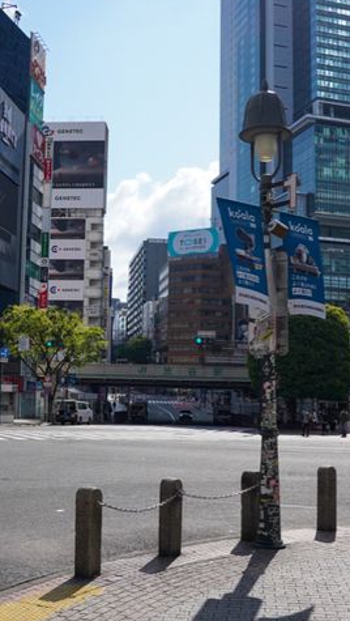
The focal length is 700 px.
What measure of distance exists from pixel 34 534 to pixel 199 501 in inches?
200

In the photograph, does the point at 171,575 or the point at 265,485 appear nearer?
the point at 171,575

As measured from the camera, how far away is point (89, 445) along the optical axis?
30.7 metres

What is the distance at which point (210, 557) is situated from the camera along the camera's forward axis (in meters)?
9.25

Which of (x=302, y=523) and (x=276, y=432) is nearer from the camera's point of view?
(x=276, y=432)

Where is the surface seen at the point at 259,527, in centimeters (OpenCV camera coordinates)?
(121, 311, 998)

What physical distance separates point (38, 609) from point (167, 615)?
1304mm

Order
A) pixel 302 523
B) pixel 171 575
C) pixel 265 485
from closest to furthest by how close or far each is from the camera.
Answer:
pixel 171 575, pixel 265 485, pixel 302 523

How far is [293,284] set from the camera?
9157mm

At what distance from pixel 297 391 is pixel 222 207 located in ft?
196

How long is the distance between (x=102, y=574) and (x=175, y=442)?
26.2 meters

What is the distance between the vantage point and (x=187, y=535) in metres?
11.3

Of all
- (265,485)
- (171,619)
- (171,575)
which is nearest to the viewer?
(171,619)

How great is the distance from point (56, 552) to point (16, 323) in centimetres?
5305

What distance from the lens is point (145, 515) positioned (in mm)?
12927

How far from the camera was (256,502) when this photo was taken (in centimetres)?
1054

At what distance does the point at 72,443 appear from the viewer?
3155cm

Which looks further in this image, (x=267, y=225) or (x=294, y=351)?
(x=294, y=351)

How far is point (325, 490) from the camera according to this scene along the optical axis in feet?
36.4

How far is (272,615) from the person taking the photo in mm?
6437

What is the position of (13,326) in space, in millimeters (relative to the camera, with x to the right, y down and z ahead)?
(-14227, 1413, 61220)

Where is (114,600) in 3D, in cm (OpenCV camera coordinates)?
(-63, 300, 709)

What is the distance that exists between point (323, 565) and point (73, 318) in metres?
55.5
